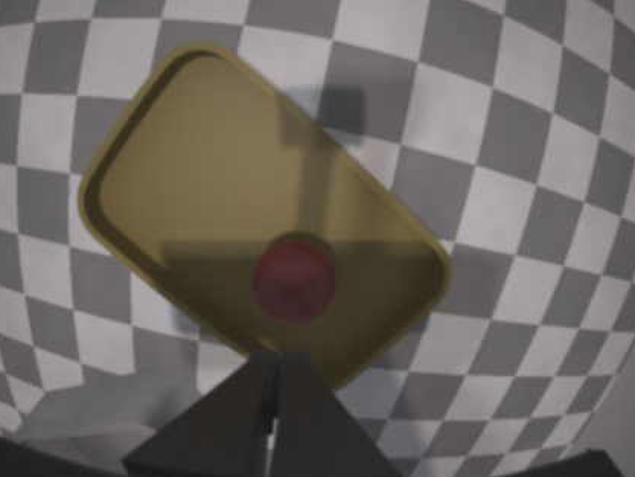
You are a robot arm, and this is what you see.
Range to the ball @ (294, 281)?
It's roughly 5.9 in from the lens.
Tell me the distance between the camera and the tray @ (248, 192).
It's roughly 7.0 in from the lens.
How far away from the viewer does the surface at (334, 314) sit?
It's roughly 7.8 in from the lens.
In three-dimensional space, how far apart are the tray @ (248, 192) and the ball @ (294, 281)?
Just about 2.1 in.
